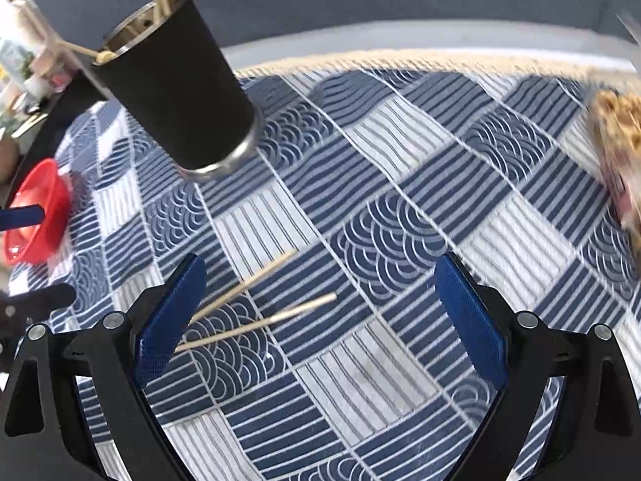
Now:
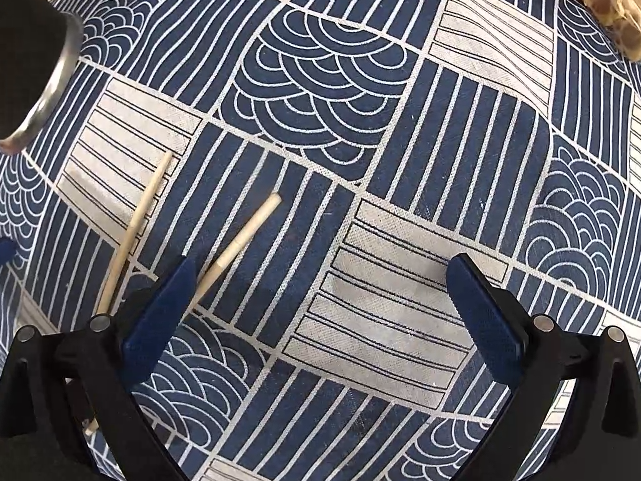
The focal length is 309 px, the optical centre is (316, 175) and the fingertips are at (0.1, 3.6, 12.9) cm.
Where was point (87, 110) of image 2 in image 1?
[252, 190]
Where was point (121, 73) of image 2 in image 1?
[282, 180]
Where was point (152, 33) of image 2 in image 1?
[309, 164]
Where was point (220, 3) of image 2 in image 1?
[356, 165]
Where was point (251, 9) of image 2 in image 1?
[371, 181]
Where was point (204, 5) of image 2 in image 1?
[345, 161]
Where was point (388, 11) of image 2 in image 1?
[452, 213]
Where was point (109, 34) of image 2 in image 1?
[282, 144]
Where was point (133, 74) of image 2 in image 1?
[289, 186]
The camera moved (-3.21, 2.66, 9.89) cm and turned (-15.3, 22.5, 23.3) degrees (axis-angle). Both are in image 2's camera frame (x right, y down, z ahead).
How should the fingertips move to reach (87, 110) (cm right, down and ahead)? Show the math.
In image 1: (252, 190)
Lens distortion: too large to triangulate
Estimated depth ≈ 13.7 cm
Right of the camera ≈ -13.1 cm
Down from the camera ≈ -3.7 cm
Offset = (right, down, depth) − fingertips = (-13.1, -3.7, 13.7) − (0.1, 3.6, 12.9) = (-13.2, -7.3, 0.8) cm
Between the fingers? no
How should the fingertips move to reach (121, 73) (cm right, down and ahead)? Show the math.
In image 1: (282, 180)
Lens distortion: too large to triangulate
Estimated depth ≈ 14.0 cm
Right of the camera ≈ -10.8 cm
Down from the camera ≈ -5.6 cm
Offset = (right, down, depth) − fingertips = (-10.8, -5.6, 14.0) − (0.1, 3.6, 12.9) = (-10.9, -9.2, 1.1) cm
Between the fingers? no
